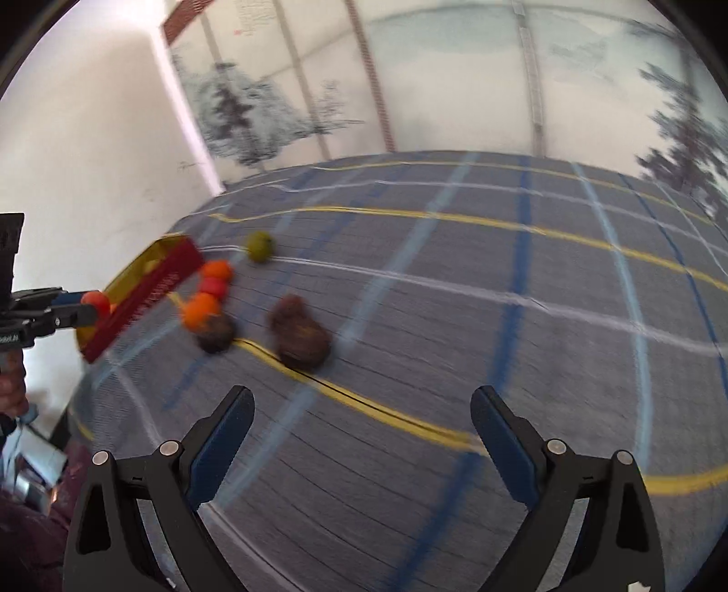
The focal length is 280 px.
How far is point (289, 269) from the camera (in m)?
0.280
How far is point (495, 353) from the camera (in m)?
0.154
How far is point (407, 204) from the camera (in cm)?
32.9
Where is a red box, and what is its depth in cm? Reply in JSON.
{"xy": [144, 291], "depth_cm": 28.2}
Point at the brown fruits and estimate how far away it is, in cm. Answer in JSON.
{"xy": [300, 334], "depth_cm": 17.4}
